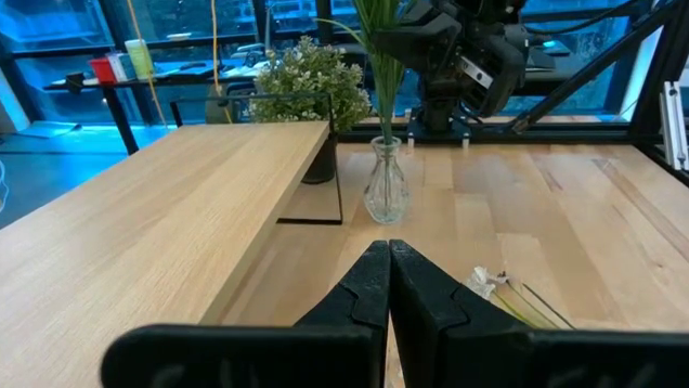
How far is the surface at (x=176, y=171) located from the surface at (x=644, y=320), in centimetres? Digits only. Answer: 45.4
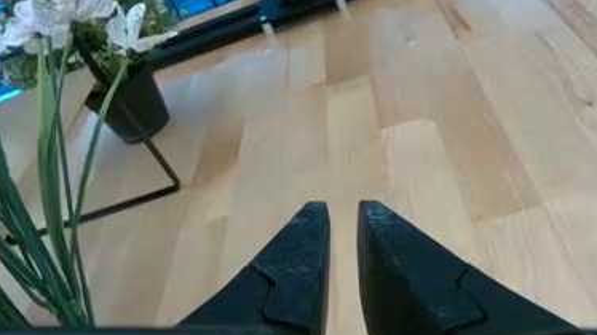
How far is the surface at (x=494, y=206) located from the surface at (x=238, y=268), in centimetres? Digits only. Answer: 19.3
